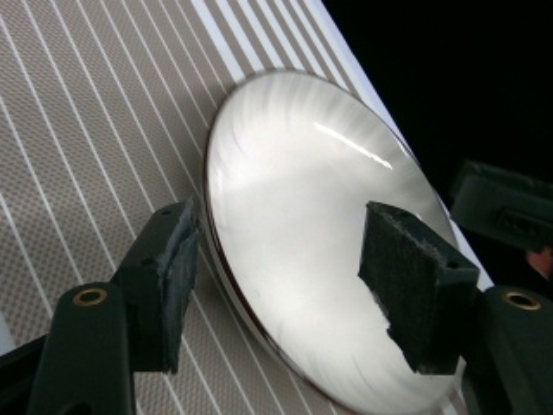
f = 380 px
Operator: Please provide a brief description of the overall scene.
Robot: A shiny white plate with a thin dark rim rests on a grey-beige mat patterned with white stripes. Two dark gripper fingers with worn, rough pads extend into view on either side of the plate. The area beyond the edge of the mat is almost entirely black.
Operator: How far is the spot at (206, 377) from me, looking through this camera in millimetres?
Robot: 144
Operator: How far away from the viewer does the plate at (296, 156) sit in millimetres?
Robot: 227
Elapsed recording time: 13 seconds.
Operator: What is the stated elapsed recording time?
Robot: The stated elapsed recording time is 13 seconds.
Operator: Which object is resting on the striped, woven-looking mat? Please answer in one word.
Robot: Plate
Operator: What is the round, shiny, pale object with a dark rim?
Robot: A white plate
